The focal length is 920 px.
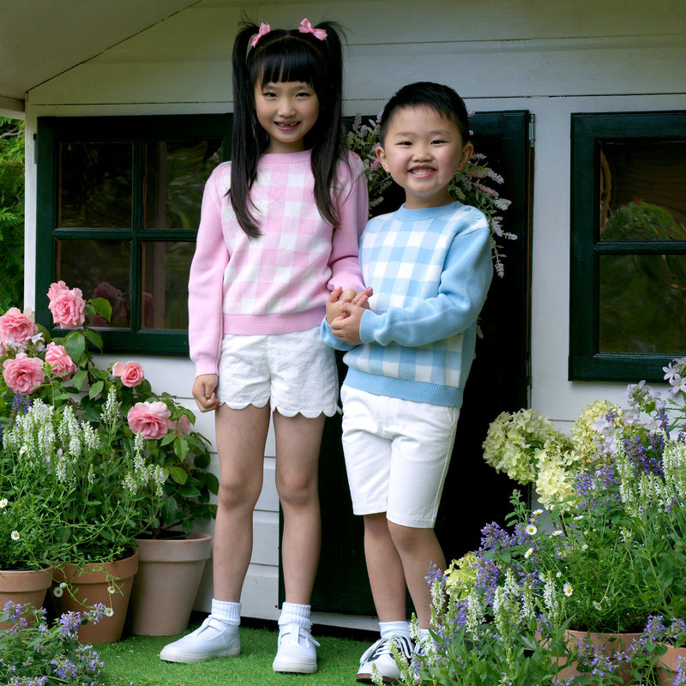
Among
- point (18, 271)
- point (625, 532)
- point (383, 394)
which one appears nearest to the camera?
point (625, 532)

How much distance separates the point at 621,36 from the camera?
124 inches

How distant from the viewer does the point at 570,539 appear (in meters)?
2.33

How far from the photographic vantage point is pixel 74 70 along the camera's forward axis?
3.77 m

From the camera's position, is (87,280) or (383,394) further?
(87,280)

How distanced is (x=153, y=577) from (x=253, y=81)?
179 cm

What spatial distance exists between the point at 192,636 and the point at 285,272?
1.22 m

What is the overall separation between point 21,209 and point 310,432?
12.7 ft

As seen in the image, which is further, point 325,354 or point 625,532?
point 325,354

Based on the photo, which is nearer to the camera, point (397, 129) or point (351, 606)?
point (397, 129)

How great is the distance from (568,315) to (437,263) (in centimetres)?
73

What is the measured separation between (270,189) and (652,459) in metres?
1.45

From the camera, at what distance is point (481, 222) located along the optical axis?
9.04 feet

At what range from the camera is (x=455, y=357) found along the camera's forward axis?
2.78 m

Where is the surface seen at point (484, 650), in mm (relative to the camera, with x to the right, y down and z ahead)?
(321, 695, 2074)

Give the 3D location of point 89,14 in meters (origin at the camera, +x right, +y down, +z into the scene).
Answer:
(-0.95, -1.23, 3.43)

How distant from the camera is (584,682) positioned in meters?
1.96

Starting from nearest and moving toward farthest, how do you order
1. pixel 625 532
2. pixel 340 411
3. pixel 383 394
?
1. pixel 625 532
2. pixel 383 394
3. pixel 340 411

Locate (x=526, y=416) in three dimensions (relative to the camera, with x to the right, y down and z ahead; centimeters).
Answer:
(61, 24, 306)

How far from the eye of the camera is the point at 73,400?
3.70m

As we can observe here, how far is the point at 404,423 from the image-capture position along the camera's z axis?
273 cm

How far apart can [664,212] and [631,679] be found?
167 cm

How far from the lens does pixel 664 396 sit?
317 cm
